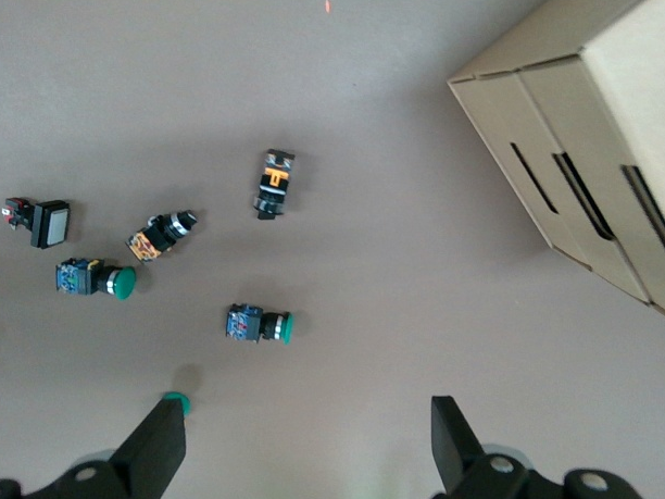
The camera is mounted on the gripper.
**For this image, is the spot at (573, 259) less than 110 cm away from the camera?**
Yes

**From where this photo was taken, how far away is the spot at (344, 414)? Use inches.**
23.1 in

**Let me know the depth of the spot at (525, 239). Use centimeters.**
51.2 cm

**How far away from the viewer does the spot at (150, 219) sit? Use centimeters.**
47.3 cm

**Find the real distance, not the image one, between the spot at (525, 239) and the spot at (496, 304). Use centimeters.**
9.2 cm

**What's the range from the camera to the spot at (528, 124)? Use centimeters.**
33.3 cm

